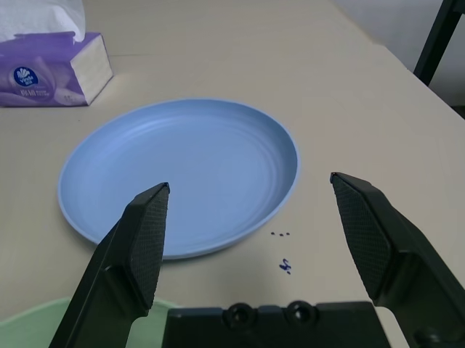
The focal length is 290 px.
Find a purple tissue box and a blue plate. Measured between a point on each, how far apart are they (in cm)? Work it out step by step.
Purple tissue box: at (47, 70), depth ≈ 32.9 cm
Blue plate: at (227, 159), depth ≈ 27.0 cm
Offset in the image plane ≈ 23.5 cm
Depth offset = 32.9 - 27.0 = 5.9 cm
Distance = sqrt(offset in the image plane^2 + depth offset^2) = sqrt(23.5^2 + 5.9^2) = 24.2 cm
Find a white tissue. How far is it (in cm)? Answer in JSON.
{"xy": [22, 16], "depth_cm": 35.0}
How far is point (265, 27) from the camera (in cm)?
57.7
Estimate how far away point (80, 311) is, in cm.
6.8
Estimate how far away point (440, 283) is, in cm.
6.9
